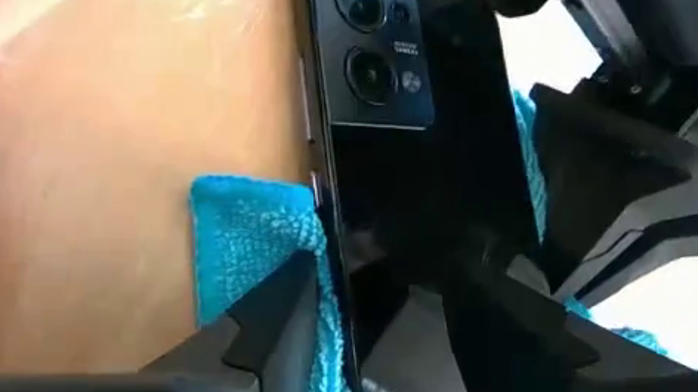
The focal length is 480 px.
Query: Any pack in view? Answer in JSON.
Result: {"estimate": false}
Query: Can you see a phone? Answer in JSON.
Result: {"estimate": true}
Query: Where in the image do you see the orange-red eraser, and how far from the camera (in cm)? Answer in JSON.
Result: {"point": null, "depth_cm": null}
